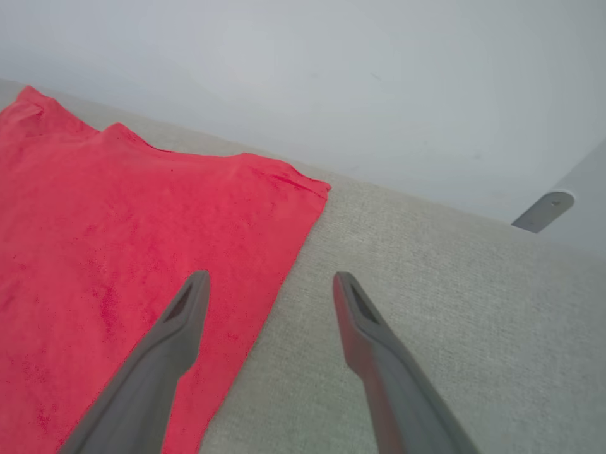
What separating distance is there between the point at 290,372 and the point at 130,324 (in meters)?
0.105

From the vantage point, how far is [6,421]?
153mm

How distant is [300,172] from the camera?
30.4 cm

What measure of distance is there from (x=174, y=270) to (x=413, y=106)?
12.33 inches

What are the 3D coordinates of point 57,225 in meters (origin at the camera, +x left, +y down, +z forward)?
(0.188, -0.001, 0.218)

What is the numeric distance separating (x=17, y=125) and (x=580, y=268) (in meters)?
0.543

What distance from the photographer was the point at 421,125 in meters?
0.383

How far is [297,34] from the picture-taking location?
0.330 m

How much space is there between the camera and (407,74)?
13.37 inches

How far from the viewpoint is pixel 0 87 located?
31.4cm

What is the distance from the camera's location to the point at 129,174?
257 millimetres

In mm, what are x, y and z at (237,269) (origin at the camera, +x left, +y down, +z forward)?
(47, 31, 223)

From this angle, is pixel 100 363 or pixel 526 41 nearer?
pixel 100 363

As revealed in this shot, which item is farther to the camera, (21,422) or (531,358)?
(531,358)

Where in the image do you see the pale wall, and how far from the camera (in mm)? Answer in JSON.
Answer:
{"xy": [306, 75], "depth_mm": 366}

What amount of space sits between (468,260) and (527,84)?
0.190 metres

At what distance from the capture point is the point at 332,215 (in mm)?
272

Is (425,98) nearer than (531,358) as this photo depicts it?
No
